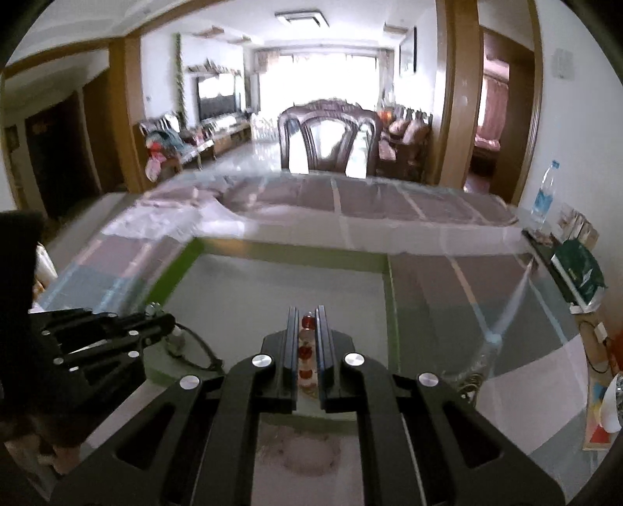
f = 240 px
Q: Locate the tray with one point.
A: (295, 249)
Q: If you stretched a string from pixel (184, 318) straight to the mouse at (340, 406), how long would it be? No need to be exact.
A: Not in the image
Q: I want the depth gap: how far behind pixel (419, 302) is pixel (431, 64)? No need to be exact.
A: 1530 mm
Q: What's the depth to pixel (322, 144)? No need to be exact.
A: 948 mm
